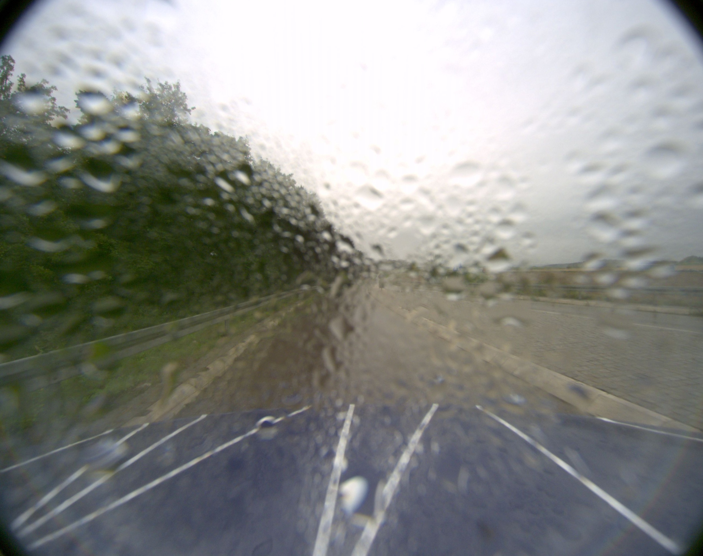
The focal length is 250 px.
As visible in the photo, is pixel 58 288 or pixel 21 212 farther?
pixel 21 212

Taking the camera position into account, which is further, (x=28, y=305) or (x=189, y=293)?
(x=189, y=293)

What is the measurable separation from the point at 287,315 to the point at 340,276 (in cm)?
4956

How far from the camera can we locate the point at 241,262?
14.6 m

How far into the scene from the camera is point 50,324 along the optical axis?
860 centimetres

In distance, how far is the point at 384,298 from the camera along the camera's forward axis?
609 inches

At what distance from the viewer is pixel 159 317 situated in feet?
33.0

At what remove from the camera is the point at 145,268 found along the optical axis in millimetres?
9238

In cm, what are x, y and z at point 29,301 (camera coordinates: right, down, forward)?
(-794, 51, 606)

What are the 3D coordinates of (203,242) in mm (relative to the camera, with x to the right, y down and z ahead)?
(-8181, -2057, 13472)

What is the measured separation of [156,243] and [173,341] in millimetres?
9065

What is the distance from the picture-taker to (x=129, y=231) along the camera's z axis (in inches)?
456

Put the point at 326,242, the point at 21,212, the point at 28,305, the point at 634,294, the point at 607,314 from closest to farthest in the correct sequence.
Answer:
the point at 28,305
the point at 21,212
the point at 634,294
the point at 607,314
the point at 326,242

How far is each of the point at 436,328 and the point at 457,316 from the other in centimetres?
184

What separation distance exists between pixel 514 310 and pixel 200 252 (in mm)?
15188

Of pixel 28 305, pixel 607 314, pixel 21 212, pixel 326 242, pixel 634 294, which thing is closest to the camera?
pixel 28 305

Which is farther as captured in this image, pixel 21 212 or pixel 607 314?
pixel 607 314

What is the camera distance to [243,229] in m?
15.6

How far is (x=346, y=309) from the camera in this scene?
492 inches

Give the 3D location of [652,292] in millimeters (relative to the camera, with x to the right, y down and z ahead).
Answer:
(11472, 458, 9460)

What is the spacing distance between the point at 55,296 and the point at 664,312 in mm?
19715

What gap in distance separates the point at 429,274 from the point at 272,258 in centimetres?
2777

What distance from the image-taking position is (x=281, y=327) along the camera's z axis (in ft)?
28.2
